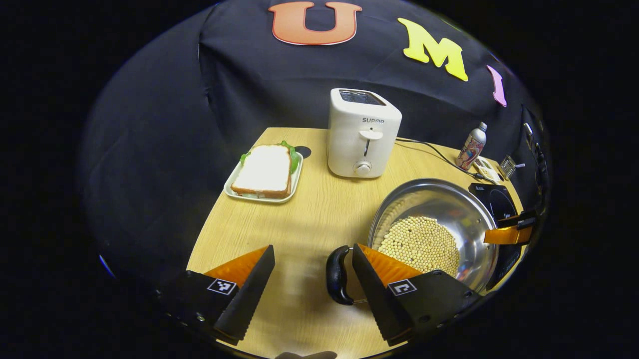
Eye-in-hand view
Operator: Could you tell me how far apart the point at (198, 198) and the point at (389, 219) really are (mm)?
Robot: From the point at (198, 198) to the point at (389, 219) it is 546 millimeters.
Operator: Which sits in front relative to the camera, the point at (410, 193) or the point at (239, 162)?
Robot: Looking at the point at (410, 193) and the point at (239, 162), what sits nearer the lens is the point at (410, 193).
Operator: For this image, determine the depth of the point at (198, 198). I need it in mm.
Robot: The picture puts the point at (198, 198) at a depth of 427 millimeters.
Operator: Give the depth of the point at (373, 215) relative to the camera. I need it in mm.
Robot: From the lens, the point at (373, 215) is about 243 millimeters away.
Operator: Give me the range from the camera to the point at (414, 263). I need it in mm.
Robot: The distance between the lens and the point at (414, 263) is 175 millimeters.
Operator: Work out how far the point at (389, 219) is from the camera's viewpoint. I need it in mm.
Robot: From the viewpoint of this photo, the point at (389, 219) is 206 millimeters away.
